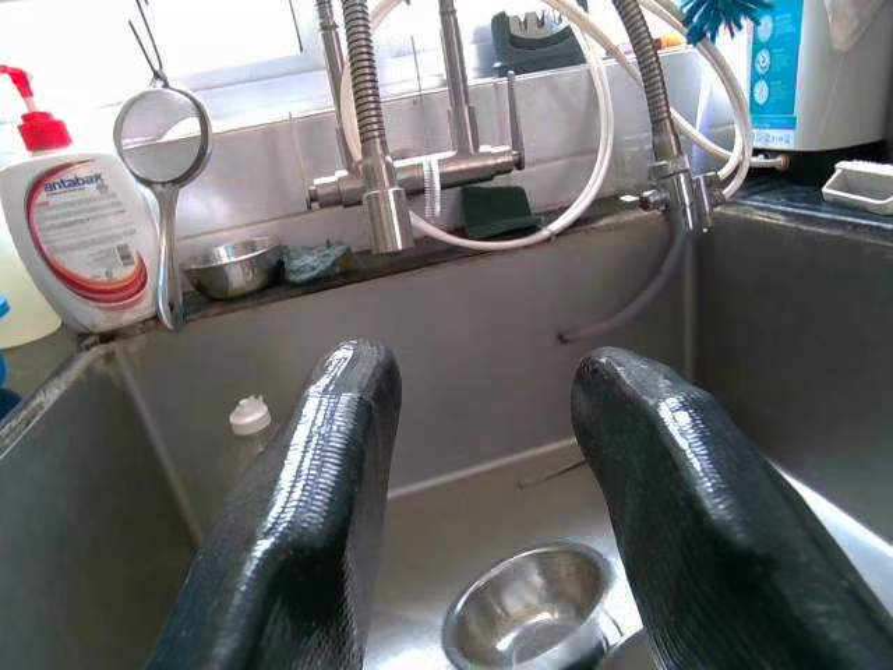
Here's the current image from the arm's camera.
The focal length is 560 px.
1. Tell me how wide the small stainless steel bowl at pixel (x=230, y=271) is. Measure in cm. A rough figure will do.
7
